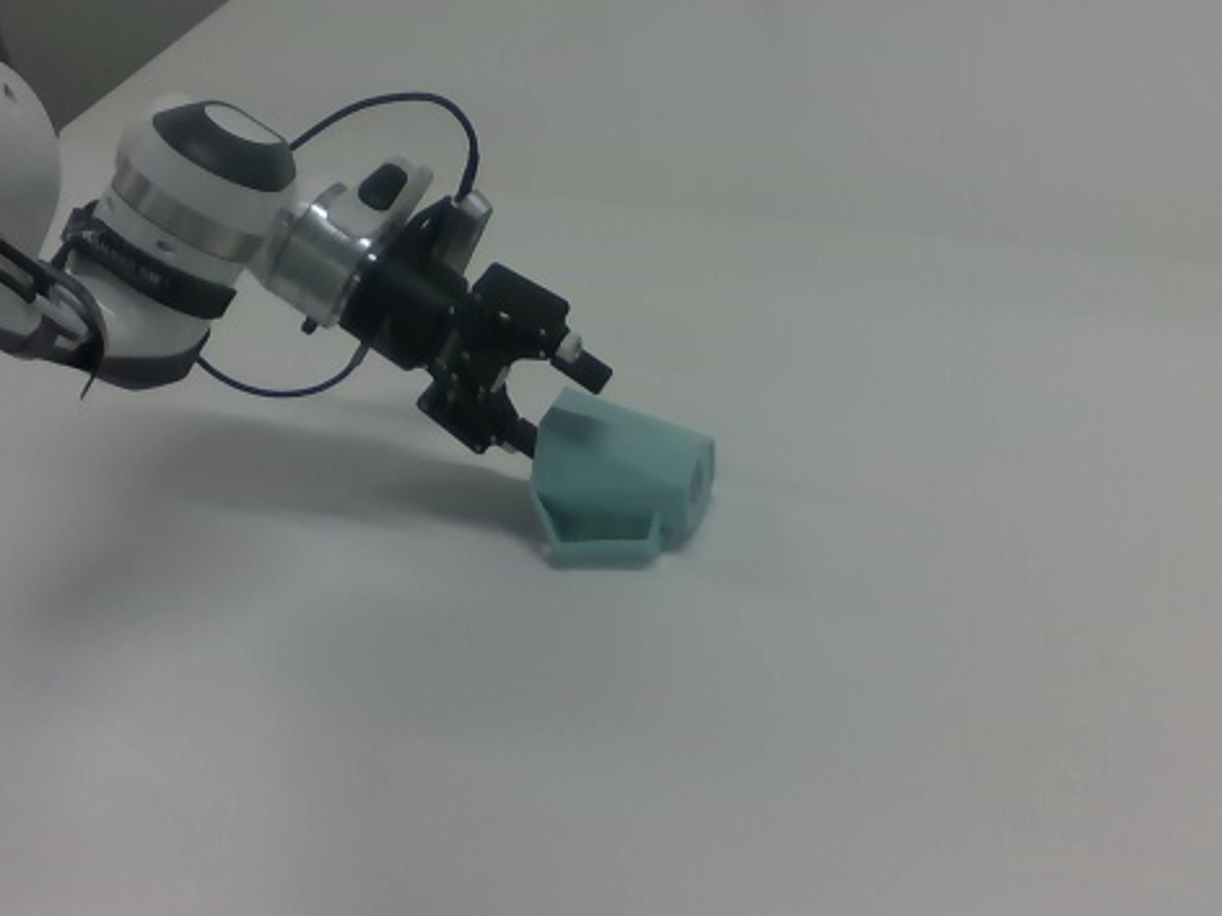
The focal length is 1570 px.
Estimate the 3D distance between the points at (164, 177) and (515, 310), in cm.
22.6
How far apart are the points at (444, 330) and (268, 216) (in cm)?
14.3
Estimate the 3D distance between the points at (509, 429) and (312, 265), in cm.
17.6
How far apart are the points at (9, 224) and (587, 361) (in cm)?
38.4
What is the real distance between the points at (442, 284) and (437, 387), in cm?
9.1
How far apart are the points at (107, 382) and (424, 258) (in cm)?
21.5
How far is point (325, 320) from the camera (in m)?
1.023
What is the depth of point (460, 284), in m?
1.023
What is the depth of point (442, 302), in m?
1.008
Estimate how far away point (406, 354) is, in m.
1.014
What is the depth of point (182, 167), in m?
0.919
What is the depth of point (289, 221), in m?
1.007
